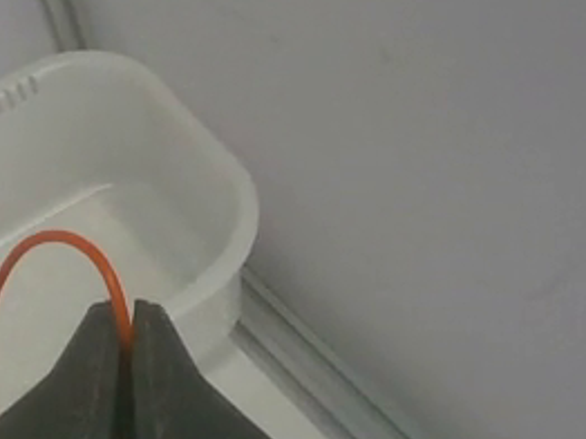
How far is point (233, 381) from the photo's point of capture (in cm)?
72.0

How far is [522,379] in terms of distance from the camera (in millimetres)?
532

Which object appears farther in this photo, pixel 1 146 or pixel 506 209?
pixel 1 146

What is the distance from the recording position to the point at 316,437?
27.21 inches

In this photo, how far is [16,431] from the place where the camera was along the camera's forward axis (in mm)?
85

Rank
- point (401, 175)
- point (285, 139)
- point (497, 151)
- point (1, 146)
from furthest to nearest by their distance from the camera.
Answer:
point (1, 146)
point (285, 139)
point (401, 175)
point (497, 151)

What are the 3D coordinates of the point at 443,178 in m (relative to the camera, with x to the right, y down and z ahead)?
(0.075, -0.021, 0.465)

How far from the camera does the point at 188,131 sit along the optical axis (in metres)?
0.69

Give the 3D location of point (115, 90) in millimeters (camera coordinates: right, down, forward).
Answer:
(-156, -114, 753)

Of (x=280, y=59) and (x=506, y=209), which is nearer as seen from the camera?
(x=506, y=209)

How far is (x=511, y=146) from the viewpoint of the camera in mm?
409

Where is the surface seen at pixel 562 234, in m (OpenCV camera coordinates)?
(0.119, 0.006, 0.418)

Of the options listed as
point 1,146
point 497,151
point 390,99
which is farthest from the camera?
point 1,146

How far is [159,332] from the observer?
0.398 feet

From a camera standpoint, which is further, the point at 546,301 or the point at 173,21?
the point at 173,21

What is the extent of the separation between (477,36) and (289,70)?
0.528 ft

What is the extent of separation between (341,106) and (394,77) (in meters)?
0.06

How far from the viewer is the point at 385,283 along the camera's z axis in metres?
0.60

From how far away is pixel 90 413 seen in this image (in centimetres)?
9.1

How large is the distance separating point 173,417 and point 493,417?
1.740 ft

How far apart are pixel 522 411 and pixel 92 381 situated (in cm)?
49.4

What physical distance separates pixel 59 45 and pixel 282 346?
1.109 feet

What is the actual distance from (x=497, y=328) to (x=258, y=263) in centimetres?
28.9
